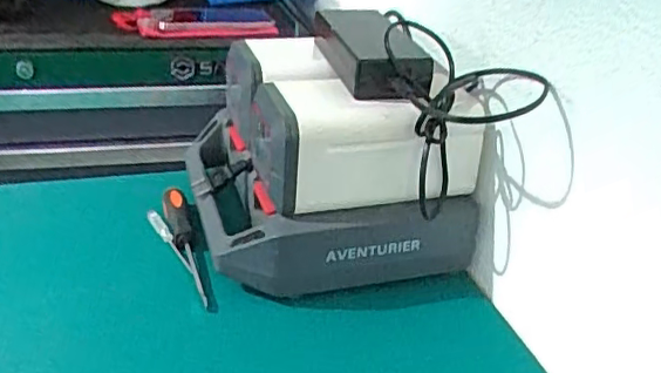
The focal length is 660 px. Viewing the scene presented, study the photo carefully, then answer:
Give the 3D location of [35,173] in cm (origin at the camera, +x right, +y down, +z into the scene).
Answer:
(-34.8, -1.6, 78.3)

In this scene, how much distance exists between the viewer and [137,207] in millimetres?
724

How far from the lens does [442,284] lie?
627mm

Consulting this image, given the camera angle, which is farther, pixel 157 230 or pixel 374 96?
pixel 157 230

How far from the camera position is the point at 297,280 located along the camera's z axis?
1.913ft

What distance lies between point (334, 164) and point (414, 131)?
0.239ft

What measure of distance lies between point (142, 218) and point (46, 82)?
0.215m

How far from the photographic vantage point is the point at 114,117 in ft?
2.708

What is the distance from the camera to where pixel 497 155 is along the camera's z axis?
1.942 feet

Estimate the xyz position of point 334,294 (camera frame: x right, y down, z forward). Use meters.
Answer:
(0.004, 0.098, 0.599)

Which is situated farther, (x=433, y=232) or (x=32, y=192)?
(x=32, y=192)

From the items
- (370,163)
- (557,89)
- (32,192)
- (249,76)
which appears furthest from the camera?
(32,192)

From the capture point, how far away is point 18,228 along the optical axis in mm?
719

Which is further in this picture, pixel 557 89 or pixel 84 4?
pixel 84 4

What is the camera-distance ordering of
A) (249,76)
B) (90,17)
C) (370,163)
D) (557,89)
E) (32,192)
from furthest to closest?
(90,17), (32,192), (249,76), (370,163), (557,89)

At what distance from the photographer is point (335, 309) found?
60.3 cm

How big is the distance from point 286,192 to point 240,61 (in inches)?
7.49

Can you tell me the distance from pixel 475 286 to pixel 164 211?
0.323 meters

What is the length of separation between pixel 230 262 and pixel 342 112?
169mm

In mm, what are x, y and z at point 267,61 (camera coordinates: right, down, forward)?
(-73, -145, 768)

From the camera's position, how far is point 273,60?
2.494 feet

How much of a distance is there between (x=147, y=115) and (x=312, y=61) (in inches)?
9.94

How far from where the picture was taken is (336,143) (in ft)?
1.826
